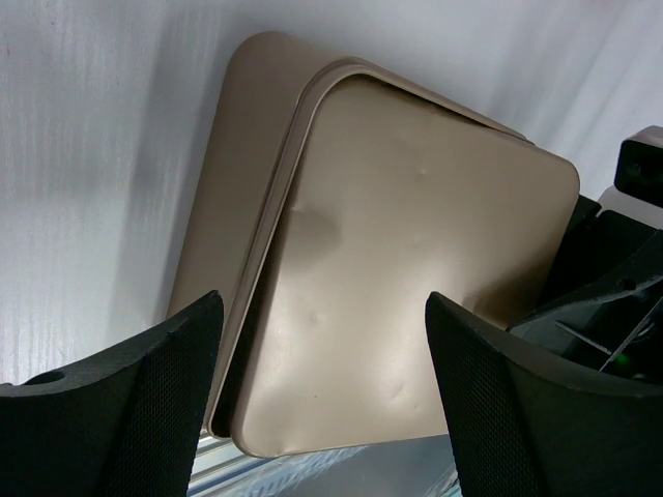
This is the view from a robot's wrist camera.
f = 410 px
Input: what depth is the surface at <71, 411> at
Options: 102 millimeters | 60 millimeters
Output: 60 millimeters
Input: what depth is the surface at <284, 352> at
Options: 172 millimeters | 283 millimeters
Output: 172 millimeters
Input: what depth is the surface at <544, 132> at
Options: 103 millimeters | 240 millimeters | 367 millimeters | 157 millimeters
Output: 367 millimeters
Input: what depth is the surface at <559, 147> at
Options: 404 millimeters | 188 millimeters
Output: 404 millimeters
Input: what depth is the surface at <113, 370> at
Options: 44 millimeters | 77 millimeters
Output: 77 millimeters
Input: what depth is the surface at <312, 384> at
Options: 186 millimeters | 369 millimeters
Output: 186 millimeters
